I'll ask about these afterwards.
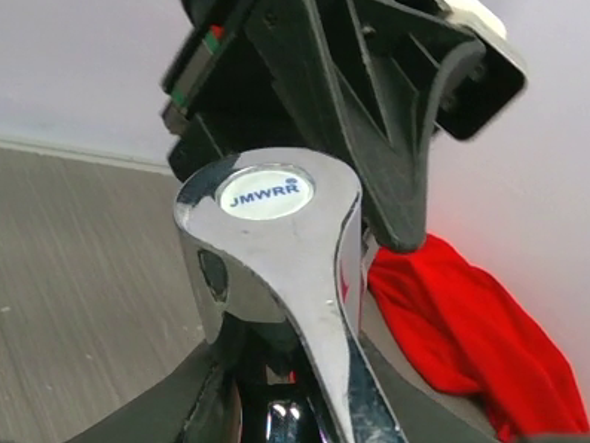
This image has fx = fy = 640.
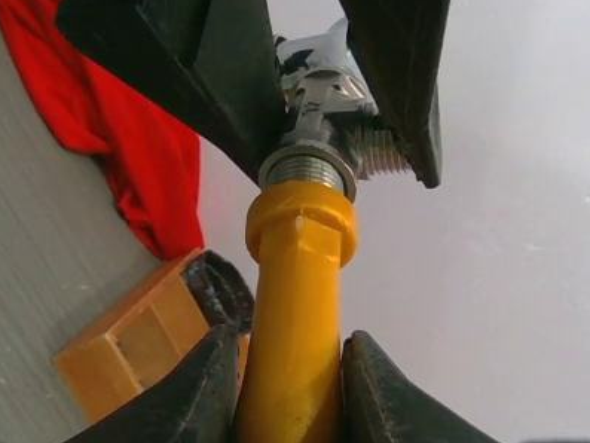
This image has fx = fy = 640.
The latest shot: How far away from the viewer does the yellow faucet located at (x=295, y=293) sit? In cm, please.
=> 13.4 centimeters
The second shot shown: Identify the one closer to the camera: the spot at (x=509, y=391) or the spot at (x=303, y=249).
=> the spot at (x=303, y=249)
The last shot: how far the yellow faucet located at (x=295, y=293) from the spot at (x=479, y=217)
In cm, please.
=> 63.6 centimeters
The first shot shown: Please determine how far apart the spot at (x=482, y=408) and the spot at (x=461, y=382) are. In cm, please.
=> 4.2 centimeters
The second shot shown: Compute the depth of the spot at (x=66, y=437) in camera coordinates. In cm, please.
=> 43.0 centimeters
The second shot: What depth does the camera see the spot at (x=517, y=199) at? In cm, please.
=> 72.7 centimeters
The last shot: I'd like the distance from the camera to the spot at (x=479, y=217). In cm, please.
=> 73.3 centimeters
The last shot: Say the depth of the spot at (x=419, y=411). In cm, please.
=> 9.2 centimeters
